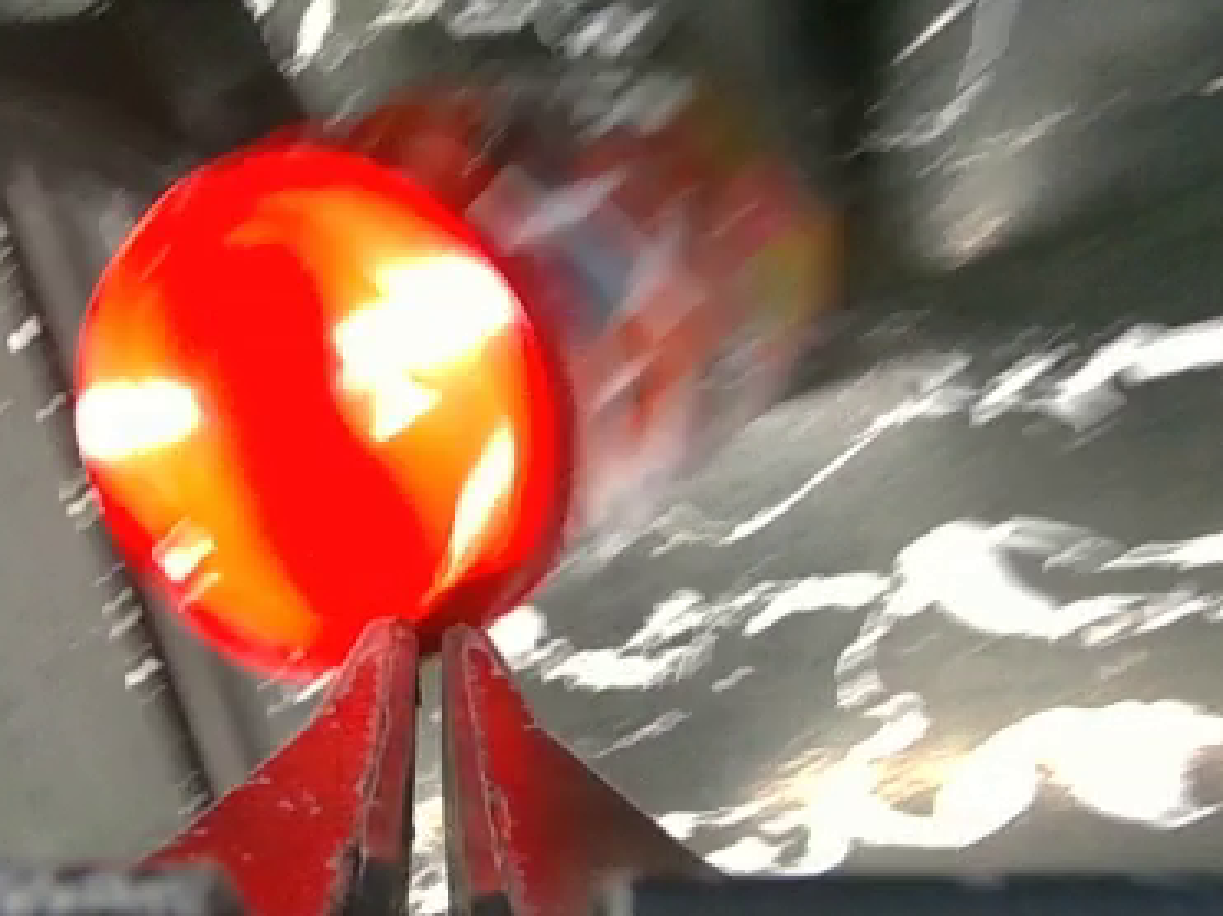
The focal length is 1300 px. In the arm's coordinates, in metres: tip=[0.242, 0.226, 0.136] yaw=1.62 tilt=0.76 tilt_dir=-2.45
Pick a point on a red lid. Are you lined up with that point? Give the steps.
Red lid: pixel (321, 410)
Spot straight below the gripper: (440, 640)
Gap right in the picture: about -0.019 m
Gap up in the picture: about 0.025 m
Picture right, in the arm's axes = (cos(yaw), sin(yaw)) = (cos(1.62), sin(1.62)) = (-0.049, 0.999)
Picture up, in the arm's axes = (-sin(yaw), cos(yaw)) = (-0.999, -0.049)
Move = gap right * picture right + gap up * picture up = -0.019 * (-0.049, 0.999) + 0.025 * (-0.999, -0.049) = (-0.024, -0.020) m
Target = tip + move = (0.242, 0.226) + (-0.024, -0.020) = (0.218, 0.206) m
Length of the move = sqrt((-0.024)^2 + (-0.020)^2) = 0.031 m
Lined up (within 0.02 m)? 0.031 >= 0.02, so no
